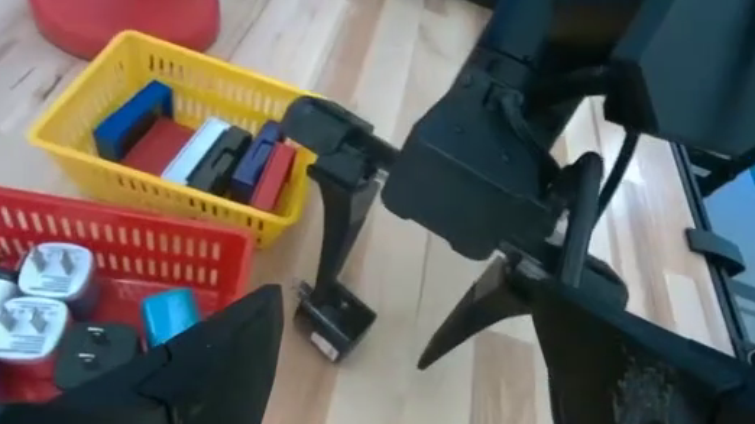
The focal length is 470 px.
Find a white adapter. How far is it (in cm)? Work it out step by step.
Location: (58, 266)
Endpoints: (53, 297), (76, 244)
Apparent span = √((76 - 53)² + (297 - 244)²) = 58 px
Physical span ≈ 2.9 cm
Distance = focal length · physical span / apparent span = 470 · 2.9 / 58 = 23.5 cm
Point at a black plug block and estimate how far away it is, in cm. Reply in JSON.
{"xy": [100, 346], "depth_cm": 21.7}
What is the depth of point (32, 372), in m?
0.223
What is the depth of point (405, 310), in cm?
32.0
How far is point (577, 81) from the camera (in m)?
0.165
